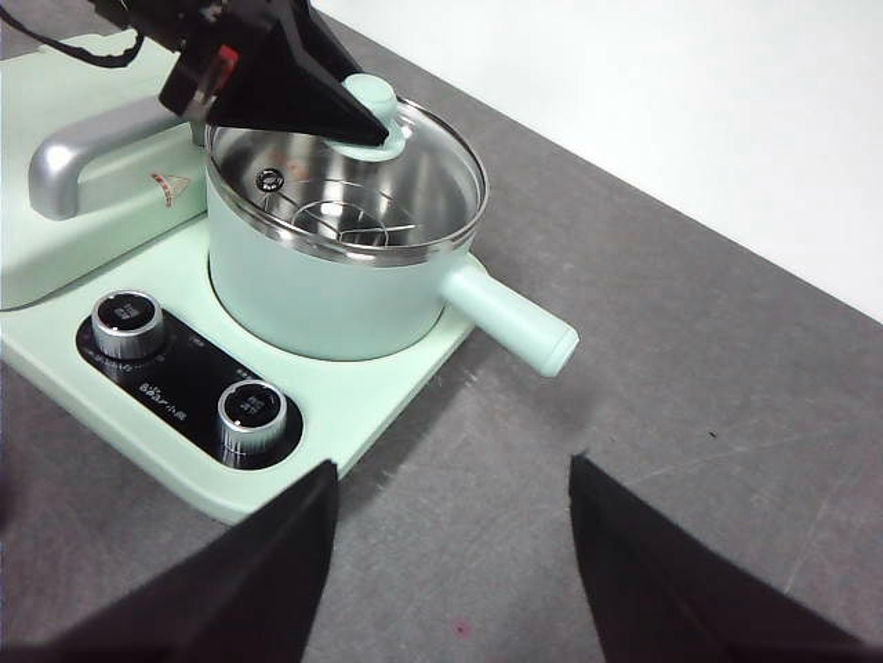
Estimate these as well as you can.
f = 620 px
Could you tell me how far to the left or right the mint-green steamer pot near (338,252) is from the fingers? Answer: 56 mm to the left or so.
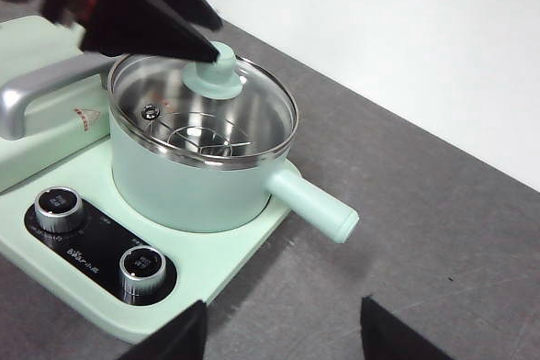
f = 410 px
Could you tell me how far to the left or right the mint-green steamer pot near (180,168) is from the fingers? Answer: 77 mm to the left or so.
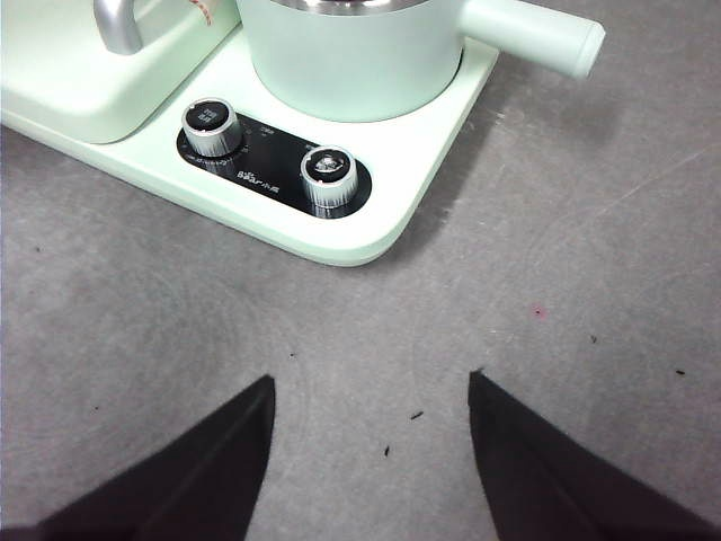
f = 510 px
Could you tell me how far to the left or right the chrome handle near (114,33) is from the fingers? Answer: 157 mm to the left or so.
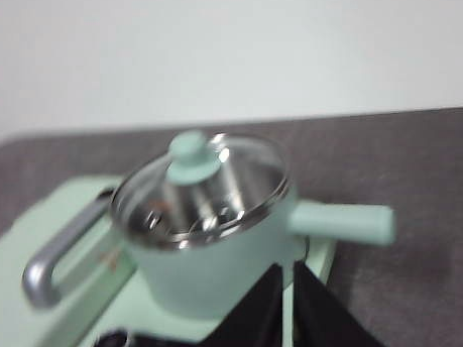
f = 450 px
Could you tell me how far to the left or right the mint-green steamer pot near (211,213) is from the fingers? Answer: 74 mm to the left or so.
